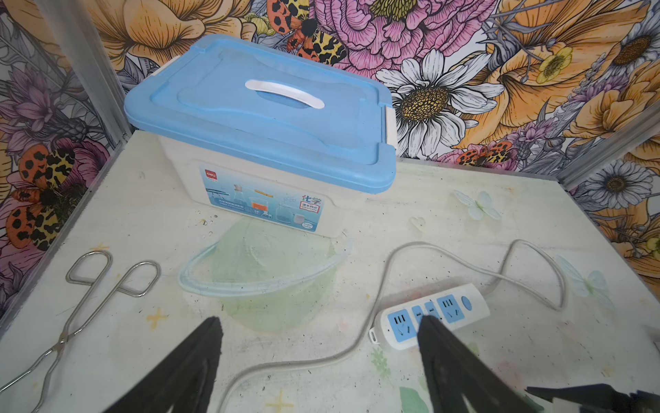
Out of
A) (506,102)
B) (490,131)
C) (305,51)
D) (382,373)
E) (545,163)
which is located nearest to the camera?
(382,373)

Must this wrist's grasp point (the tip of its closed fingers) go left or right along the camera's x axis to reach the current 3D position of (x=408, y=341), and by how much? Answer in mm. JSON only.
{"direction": "right", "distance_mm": 117}

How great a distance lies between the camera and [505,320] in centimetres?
39.4

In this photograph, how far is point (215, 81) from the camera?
12.84 inches

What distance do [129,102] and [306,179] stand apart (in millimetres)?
219

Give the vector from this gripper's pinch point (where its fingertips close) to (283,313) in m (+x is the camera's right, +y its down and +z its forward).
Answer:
(-0.057, 0.102, 0.237)

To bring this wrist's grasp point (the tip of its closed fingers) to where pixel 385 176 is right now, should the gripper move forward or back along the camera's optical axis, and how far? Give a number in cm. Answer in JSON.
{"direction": "forward", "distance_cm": 18.2}

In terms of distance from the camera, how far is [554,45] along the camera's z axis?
1.489 feet

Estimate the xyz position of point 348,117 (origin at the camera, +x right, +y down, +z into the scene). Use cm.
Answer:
(3.7, -11.3, 33.9)

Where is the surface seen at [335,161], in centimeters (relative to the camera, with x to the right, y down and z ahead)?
(1.5, -4.3, 27.5)

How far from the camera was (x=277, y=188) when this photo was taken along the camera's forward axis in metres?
0.33

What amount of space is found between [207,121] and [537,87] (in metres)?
0.68

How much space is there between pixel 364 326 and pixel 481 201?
43.3 centimetres

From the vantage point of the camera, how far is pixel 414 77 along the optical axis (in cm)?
48.8

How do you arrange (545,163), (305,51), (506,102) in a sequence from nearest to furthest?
(305,51) → (506,102) → (545,163)

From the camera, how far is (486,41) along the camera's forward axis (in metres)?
0.44

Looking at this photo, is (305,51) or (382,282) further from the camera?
(305,51)

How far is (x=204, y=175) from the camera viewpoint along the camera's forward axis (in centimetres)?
33.9

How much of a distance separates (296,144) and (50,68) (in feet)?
1.32

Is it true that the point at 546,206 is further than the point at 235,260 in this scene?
Yes

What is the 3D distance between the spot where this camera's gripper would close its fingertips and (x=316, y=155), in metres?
0.20

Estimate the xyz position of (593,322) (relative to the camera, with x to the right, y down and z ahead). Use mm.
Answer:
(503, 214, 431)

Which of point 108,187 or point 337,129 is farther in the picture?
point 108,187

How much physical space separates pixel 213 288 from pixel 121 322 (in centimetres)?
10.6

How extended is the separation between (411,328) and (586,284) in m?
0.45

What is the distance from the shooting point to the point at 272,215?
15.38 inches

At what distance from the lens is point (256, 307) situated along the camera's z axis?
0.33 m
